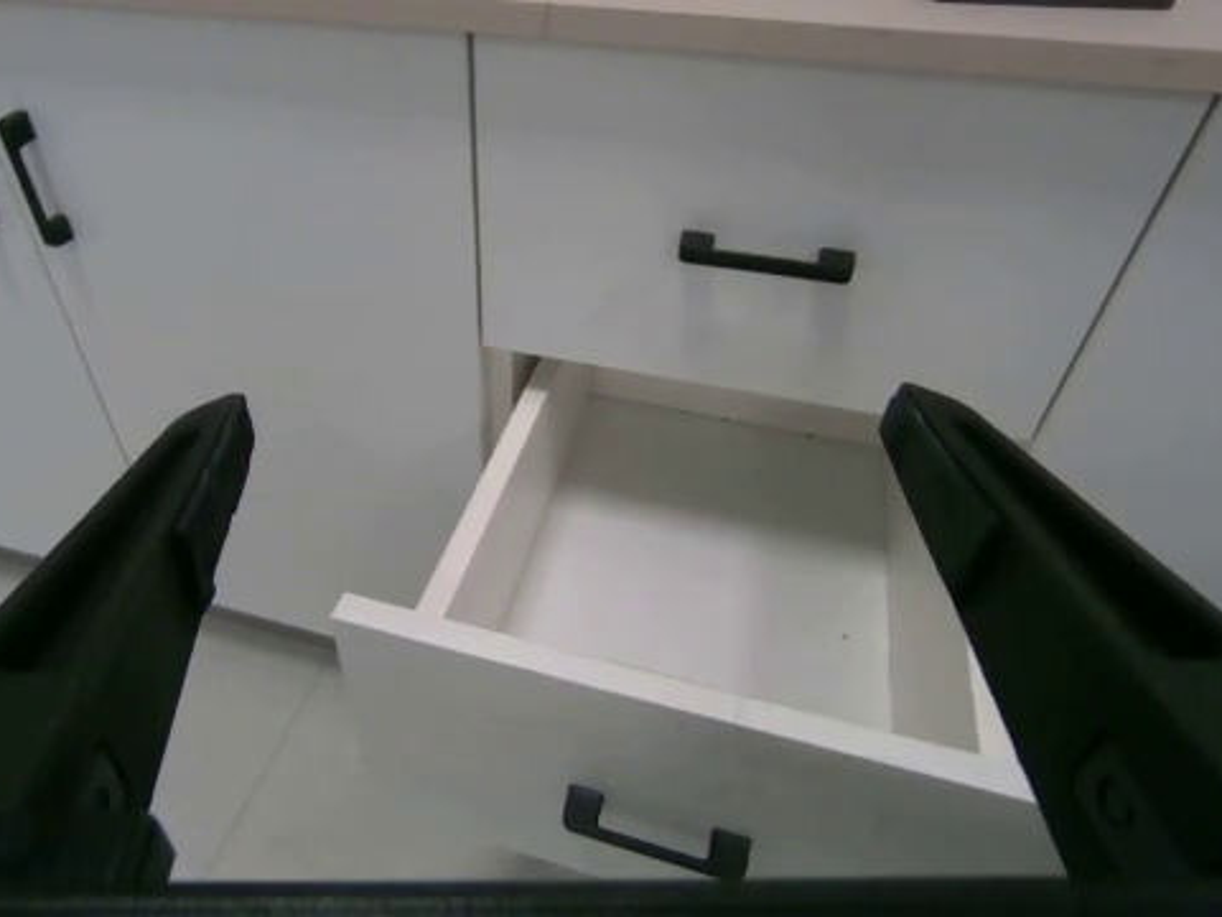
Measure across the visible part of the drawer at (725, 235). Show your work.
True size: about 37.0 cm
Edge pixels: (481, 216), (1117, 267)
Size in the image = sqrt((1117 - 481)^2 + (267 - 216)^2) = 638 px
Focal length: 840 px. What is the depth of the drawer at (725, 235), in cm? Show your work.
Distance = focal length * true size / size in the image = 840 * 37.0 / 638 = 48.7 cm
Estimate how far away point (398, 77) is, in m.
0.503
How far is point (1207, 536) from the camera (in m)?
0.546
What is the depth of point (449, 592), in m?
0.505
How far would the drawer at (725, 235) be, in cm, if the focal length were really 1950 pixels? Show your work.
Distance = focal length * true size / size in the image = 1950 * 37.0 / 638 = 113.1 cm
